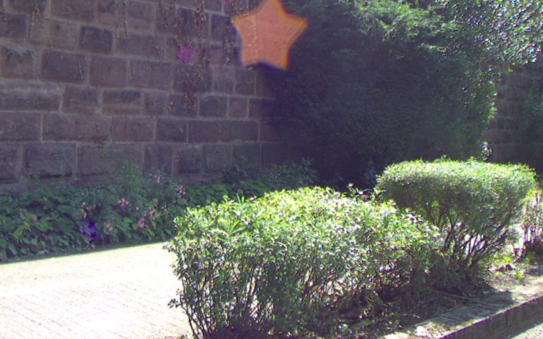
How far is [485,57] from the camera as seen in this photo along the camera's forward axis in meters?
13.7

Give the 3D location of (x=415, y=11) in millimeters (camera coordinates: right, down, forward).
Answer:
(2312, -2517, 11518)

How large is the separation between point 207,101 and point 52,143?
2.95 metres

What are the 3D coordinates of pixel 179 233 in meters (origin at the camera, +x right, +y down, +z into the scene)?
(-1.08, 0.72, 7.75)

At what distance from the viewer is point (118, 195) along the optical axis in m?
7.45

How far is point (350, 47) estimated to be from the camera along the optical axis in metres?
11.5

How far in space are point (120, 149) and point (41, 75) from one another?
145 centimetres

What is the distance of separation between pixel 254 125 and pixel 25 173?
4.55 meters

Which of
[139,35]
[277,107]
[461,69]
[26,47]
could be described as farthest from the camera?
[461,69]

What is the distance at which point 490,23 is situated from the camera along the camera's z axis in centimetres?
1265

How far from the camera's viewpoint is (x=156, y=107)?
944 centimetres

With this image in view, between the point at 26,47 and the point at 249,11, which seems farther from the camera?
the point at 249,11

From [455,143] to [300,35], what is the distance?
3.99 meters

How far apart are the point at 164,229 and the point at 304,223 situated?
7.65 ft

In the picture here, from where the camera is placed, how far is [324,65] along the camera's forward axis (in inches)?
449

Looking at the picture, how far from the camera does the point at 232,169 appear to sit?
30.1 ft

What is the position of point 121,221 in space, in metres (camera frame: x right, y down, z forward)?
(-1.64, 0.56, 7.17)

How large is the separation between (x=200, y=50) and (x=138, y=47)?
1267mm

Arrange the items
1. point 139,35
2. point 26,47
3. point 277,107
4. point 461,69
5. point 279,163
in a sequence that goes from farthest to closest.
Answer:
point 461,69 → point 277,107 → point 279,163 → point 139,35 → point 26,47

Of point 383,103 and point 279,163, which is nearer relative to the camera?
point 279,163

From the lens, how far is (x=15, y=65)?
7546mm

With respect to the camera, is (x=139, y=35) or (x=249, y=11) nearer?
(x=139, y=35)

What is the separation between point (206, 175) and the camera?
412 inches
